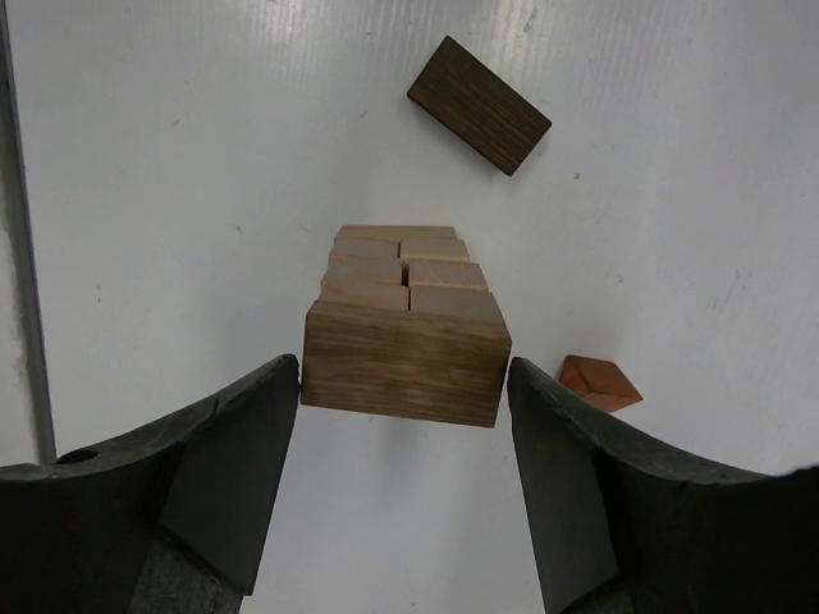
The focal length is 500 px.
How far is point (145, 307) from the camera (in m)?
0.282
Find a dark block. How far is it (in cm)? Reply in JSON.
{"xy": [403, 365], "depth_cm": 14.5}
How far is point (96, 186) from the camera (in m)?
0.257
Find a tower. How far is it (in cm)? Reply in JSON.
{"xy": [403, 276], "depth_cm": 19.7}
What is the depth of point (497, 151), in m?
0.226
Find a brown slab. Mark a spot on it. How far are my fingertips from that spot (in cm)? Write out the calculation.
Where the fingertips would meet: pixel (401, 366), depth ~ 14.9 cm
Brown slab: pixel (481, 87), depth ~ 21.7 cm
Ahead = object depth - fingertip depth = 21.7 - 14.9 = 6.8 cm
Right of the fingertips ~ 3.2 cm
Down from the fingertips ~ -11.2 cm
Distance = sqrt(ahead**2 + right**2 + down**2) = sqrt(6.8**2 + 3.2**2 + (-11.2)**2) = 13.5 cm
